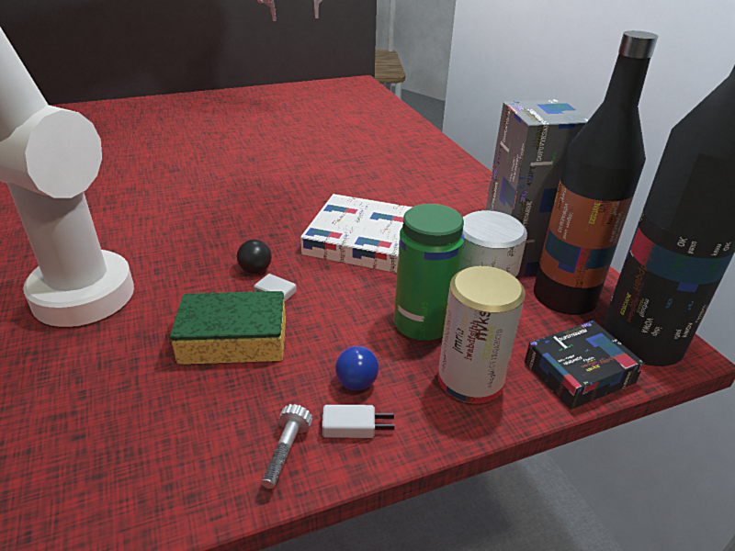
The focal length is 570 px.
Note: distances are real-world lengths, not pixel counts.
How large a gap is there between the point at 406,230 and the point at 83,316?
1.196 feet

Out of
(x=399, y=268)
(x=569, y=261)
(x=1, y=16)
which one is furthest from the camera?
(x=1, y=16)

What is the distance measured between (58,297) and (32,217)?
0.307ft

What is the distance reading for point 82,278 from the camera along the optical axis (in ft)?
2.028

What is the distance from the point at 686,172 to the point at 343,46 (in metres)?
1.010

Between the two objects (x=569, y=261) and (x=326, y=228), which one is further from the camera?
(x=326, y=228)

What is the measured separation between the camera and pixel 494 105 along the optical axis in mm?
1321

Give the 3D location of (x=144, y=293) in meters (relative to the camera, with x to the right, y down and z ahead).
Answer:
(-0.266, 0.021, 0.676)

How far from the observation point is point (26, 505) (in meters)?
0.452

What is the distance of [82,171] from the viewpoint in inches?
22.05

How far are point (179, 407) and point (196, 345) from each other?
63 millimetres

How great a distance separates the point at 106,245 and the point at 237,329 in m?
0.303

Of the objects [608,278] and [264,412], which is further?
[608,278]

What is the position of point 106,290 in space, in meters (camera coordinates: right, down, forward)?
(-0.288, 0.017, 0.623)

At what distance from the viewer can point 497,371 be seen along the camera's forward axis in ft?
1.717

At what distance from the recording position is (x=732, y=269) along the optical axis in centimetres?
83.4

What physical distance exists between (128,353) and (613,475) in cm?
102.2

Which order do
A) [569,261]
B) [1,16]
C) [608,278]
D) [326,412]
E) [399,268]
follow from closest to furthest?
1. [326,412]
2. [399,268]
3. [569,261]
4. [608,278]
5. [1,16]

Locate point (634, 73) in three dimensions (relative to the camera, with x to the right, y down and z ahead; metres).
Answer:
(0.246, -0.186, 0.521)

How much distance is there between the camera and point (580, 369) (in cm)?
54.8

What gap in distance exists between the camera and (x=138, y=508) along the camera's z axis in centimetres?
45.2

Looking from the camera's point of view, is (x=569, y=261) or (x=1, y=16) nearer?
(x=569, y=261)

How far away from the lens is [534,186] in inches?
25.29
